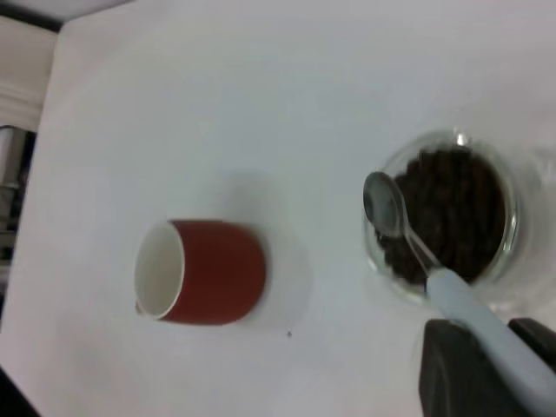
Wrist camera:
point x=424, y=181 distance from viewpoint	11.6 inches.
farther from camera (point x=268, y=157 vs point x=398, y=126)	Point x=268, y=157.
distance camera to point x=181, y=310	16.3 inches.
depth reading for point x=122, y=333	24.8 inches.
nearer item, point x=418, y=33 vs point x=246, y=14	Point x=418, y=33.
